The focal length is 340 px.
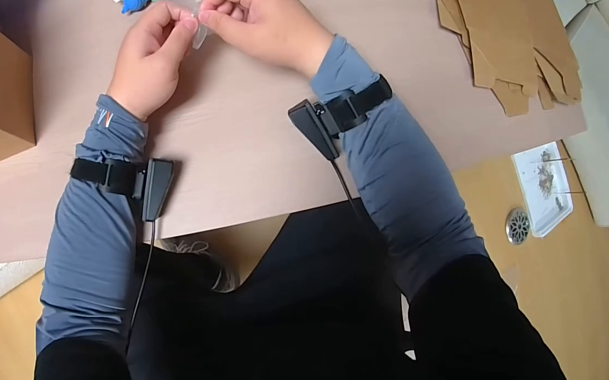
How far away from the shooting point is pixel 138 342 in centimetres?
47.3

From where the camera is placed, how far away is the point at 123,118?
293mm

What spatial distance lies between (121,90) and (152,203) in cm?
12.6

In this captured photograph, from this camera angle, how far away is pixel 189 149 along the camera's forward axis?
381 mm

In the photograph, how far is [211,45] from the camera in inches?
15.18

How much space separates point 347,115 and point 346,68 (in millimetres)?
47

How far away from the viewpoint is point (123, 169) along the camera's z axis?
1.012 ft

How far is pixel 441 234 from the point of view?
33.4cm

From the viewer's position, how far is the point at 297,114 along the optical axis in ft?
1.18

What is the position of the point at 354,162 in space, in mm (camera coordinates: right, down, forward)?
(54, -29, 359)

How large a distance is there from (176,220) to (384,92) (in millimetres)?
271

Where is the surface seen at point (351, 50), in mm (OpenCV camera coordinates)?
(53, -141, 326)

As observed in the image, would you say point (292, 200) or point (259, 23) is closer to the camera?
point (259, 23)

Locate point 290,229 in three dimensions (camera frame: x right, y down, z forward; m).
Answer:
(-0.025, 0.074, 0.627)

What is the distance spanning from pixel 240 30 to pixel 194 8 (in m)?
0.07

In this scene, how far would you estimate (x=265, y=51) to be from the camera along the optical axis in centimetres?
30.6

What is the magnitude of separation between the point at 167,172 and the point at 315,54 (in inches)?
7.80

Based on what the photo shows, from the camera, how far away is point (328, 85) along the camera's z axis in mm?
325

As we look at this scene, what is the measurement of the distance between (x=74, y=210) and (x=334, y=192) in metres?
0.29
